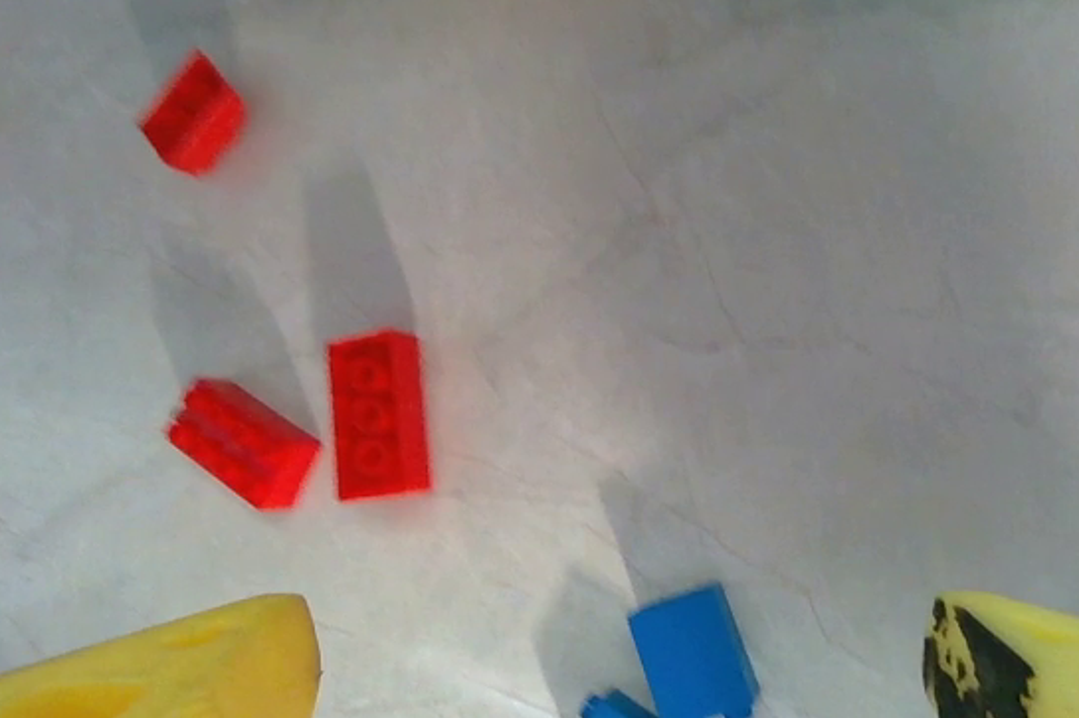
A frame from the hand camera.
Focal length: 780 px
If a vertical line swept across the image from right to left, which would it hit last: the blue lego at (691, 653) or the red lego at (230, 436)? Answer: The red lego
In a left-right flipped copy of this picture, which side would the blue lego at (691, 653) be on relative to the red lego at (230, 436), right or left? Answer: Left
